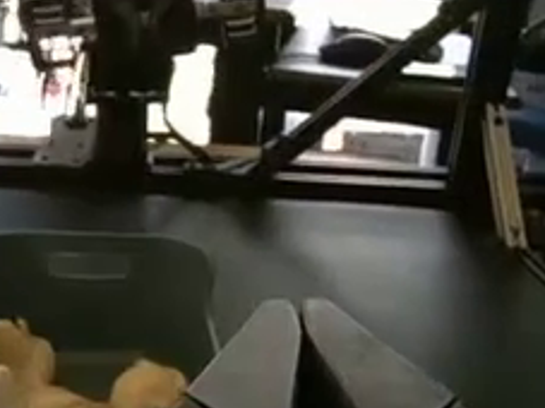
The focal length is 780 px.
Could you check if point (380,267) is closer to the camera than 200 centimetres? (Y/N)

Y

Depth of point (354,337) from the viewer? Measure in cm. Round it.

9

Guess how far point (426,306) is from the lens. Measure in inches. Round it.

23

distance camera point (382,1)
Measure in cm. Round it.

342

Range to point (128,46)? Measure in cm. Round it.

66

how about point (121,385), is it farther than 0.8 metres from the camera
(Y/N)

N

